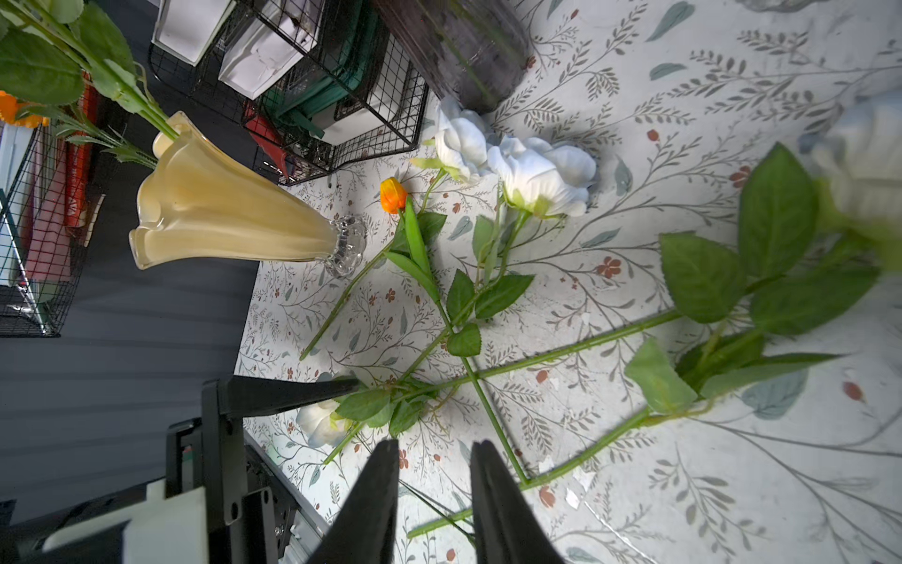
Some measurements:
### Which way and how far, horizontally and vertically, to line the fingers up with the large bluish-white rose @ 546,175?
77 mm right; 47 mm up

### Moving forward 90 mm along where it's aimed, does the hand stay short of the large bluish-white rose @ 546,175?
Yes

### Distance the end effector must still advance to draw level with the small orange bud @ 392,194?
318 mm

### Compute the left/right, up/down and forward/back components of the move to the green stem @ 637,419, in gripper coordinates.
127 mm right; 79 mm down; 80 mm forward

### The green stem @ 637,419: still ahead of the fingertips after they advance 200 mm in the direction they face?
No

